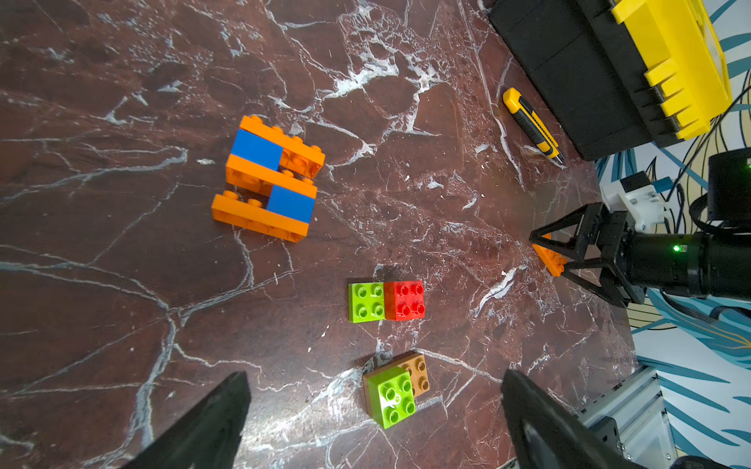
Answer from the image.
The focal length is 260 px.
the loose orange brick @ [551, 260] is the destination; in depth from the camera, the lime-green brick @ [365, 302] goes farther
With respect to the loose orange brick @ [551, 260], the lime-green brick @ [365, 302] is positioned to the left in the frame.
